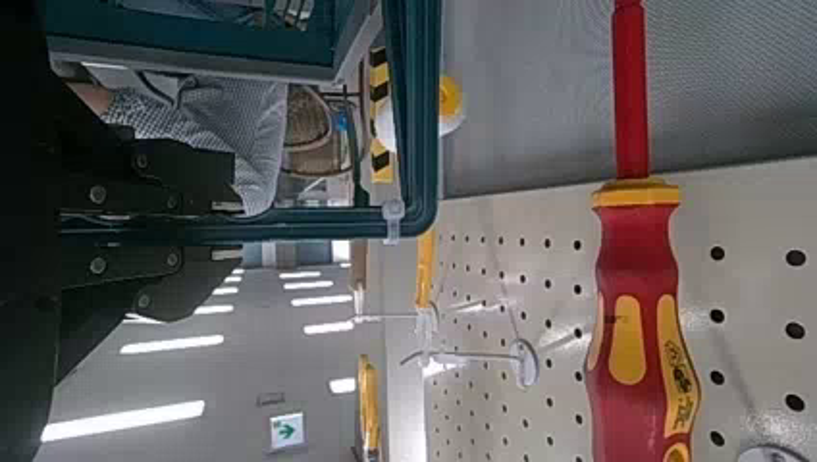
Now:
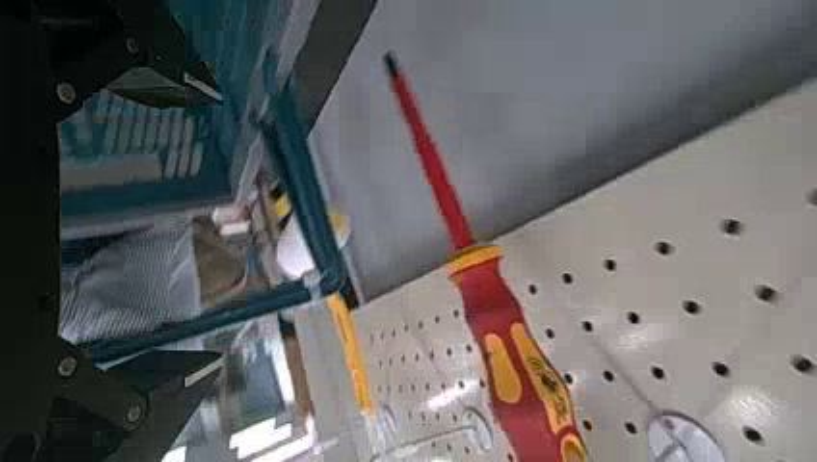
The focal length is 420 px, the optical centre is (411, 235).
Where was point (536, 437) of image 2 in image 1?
[637, 431]
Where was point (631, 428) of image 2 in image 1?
[717, 438]
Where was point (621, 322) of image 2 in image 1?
[774, 329]
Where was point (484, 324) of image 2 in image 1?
[623, 282]
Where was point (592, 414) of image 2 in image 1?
hidden
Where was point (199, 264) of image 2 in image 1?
[289, 109]
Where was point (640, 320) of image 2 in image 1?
[803, 337]
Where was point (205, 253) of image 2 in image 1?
[297, 98]
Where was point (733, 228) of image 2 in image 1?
out of view
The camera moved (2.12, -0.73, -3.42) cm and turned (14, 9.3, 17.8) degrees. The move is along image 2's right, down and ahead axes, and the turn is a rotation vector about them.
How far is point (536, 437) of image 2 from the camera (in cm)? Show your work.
In image 1: (637, 431)
Lens distortion: small
Without the rotation = (637, 431) rotated by (-14, -9.3, -17.8) degrees = (644, 471)
Shift in x = 644 − 536 = 108 px
Pixels from centre = 644 − 411 = 233 px
Depth = (focal length × move right − pixels from centre × move ahead) / shift = (420 × 2.12 − 233 × (-3.42)) / 108 = (890.4 − (-796.86)) / 108 = 1687.26 / 108 = 15.6 cm
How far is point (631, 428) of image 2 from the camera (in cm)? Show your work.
In image 1: (717, 438)
Lens distortion: small
Without the rotation = (717, 438) rotated by (-14, -9.3, -17.8) degrees = (714, 447)
Shift in x = 714 − 631 = 83 px
Pixels from centre = 714 − 411 = 303 px
Depth = (focal length × move right − pixels from centre × move ahead) / shift = (420 × 2.12 − 303 × (-3.42)) / 83 = (890.4 − (-1036.26)) / 83 = 1926.66 / 83 = 23.2 cm
